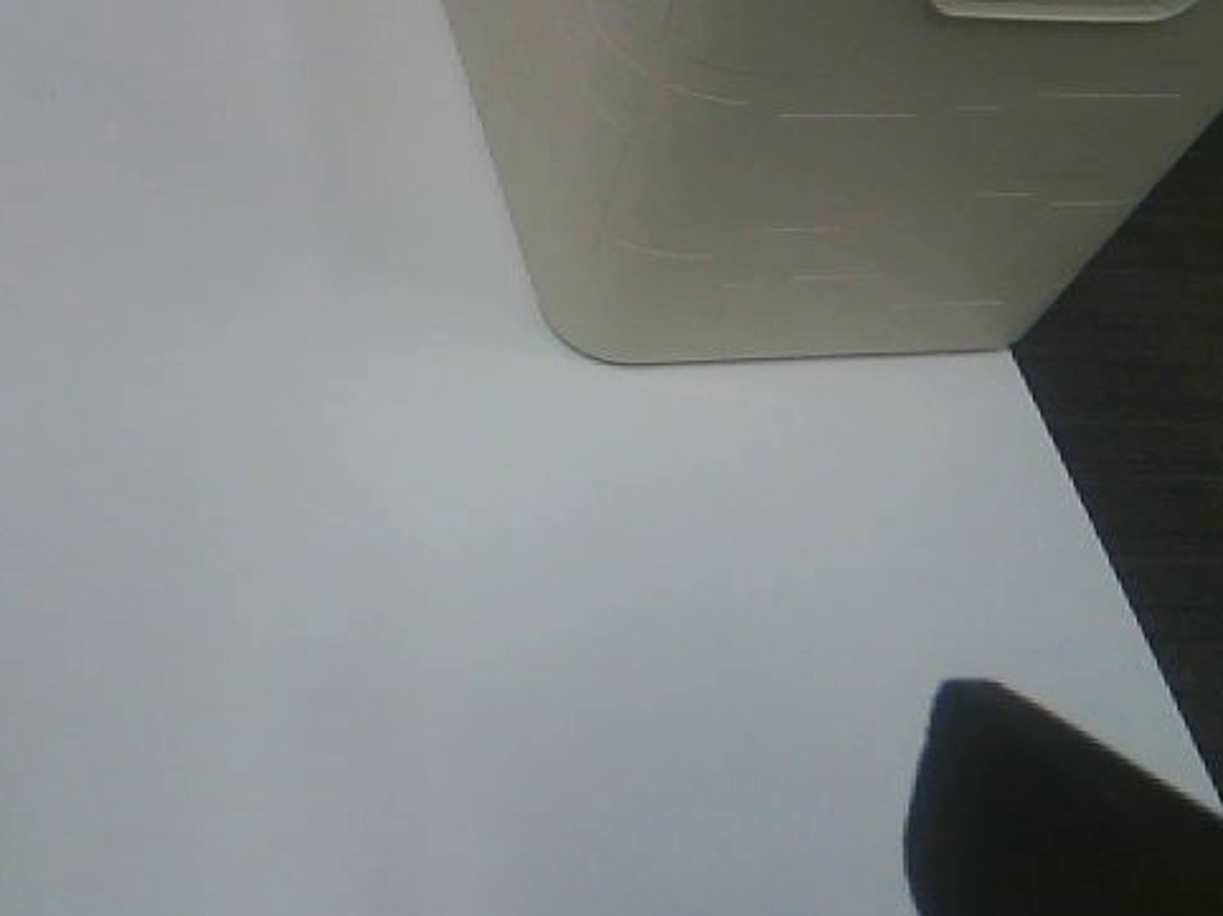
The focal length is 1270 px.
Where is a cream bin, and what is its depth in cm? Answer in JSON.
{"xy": [785, 133], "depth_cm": 40.6}
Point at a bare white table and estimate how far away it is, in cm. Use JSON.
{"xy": [255, 516], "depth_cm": 42.7}
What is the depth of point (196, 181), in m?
0.53
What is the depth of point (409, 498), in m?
0.44
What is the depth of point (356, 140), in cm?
55.8
